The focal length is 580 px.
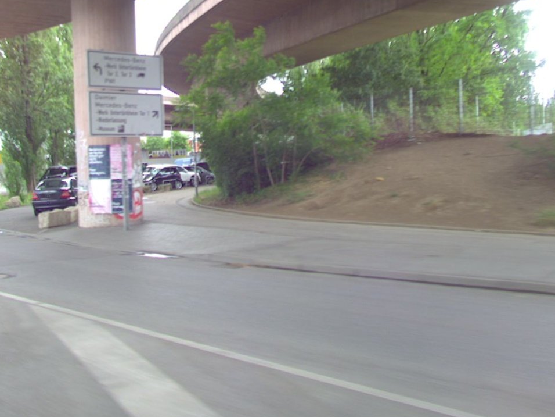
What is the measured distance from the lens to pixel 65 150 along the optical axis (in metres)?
52.9

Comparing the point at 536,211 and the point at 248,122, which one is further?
the point at 248,122

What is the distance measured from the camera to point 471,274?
28.6 ft

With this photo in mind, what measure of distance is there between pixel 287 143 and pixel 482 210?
7.59 metres

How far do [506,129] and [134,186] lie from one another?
13884mm

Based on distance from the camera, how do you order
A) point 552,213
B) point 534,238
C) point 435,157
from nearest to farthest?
1. point 534,238
2. point 552,213
3. point 435,157

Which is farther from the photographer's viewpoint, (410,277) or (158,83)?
(158,83)

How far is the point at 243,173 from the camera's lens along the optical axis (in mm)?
21865

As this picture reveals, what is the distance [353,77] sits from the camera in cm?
3570

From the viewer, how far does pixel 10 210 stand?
2738 centimetres

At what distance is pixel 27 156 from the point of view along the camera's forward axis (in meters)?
35.4

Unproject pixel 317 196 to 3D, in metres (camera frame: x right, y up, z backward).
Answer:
(1.25, 0.41, -19.46)

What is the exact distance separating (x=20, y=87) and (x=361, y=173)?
1085 inches

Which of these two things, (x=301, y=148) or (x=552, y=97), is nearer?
(x=552, y=97)

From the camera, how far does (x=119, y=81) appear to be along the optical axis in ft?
49.8

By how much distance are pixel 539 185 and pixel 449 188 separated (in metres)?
2.14

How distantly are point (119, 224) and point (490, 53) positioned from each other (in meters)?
32.8

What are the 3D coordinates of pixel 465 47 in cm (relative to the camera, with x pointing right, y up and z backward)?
(1129, 955, -3713)

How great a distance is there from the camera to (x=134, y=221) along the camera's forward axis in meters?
16.9

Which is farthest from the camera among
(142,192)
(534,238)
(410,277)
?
(142,192)

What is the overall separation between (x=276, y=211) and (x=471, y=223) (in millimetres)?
6648

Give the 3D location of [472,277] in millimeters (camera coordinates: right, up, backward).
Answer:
(2618, -901, -8536)

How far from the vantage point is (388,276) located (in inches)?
360
